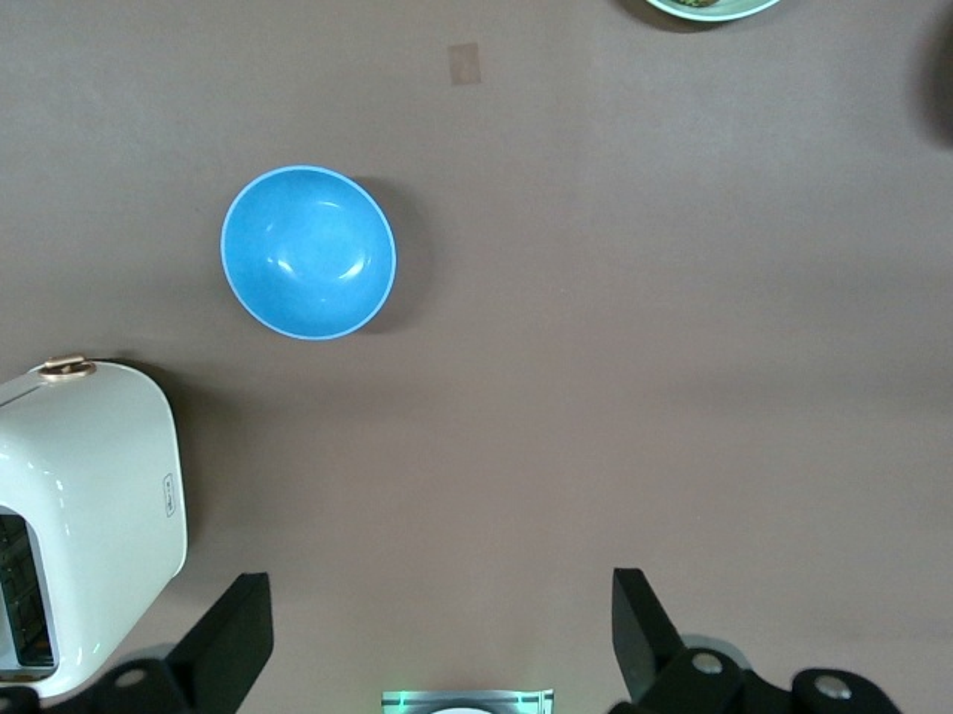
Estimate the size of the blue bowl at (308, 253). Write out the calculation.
Actual span ≈ 13.3 cm
Edge pixels: (244, 188), (371, 316)
Span in the image = √((371 − 244)² + (316 − 188)²) = 180 px
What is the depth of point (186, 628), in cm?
61.8
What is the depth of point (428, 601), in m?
0.61
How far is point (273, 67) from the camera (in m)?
0.46
